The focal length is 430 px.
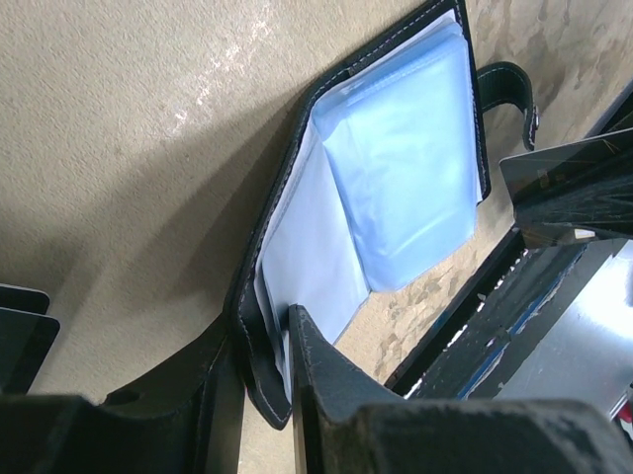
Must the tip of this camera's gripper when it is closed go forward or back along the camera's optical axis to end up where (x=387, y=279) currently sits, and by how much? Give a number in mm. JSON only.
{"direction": "forward", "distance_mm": 43}

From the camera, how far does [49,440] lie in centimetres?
3.0

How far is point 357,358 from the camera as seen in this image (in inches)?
9.07

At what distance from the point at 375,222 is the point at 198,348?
0.313 ft

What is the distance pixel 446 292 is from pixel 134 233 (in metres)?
0.19

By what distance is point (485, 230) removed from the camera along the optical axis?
0.25m

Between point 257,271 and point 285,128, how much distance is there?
5.1 cm

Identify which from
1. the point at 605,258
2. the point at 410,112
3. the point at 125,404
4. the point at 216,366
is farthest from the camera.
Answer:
the point at 605,258

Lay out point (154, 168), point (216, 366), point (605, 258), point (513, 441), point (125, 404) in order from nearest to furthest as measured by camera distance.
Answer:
point (513, 441) < point (125, 404) < point (216, 366) < point (154, 168) < point (605, 258)

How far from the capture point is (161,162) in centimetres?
12.6

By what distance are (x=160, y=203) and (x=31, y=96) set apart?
4.5cm

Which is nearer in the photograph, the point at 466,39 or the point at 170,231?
the point at 170,231

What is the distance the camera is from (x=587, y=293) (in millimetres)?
373

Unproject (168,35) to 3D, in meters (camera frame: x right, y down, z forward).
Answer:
(-0.040, -0.055, 0.113)

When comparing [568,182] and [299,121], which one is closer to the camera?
[299,121]

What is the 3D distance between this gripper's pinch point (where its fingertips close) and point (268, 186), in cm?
4.4

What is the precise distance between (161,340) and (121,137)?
0.07 m

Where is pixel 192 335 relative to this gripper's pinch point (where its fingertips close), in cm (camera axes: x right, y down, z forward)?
(-3.0, 1.2, 1.1)

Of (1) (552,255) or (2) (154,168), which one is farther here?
(1) (552,255)

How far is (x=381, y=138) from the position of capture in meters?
0.16

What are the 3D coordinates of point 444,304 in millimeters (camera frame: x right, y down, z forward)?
(76, 41, 260)

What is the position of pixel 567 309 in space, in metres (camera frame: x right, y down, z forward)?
(0.206, 0.060, 0.361)

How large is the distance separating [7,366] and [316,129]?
111 millimetres

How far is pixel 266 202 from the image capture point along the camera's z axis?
0.445 ft

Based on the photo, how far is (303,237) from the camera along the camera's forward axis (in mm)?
148

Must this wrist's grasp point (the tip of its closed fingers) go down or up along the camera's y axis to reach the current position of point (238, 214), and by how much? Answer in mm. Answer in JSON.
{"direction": "up", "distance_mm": 33}

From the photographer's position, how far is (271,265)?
0.14 metres
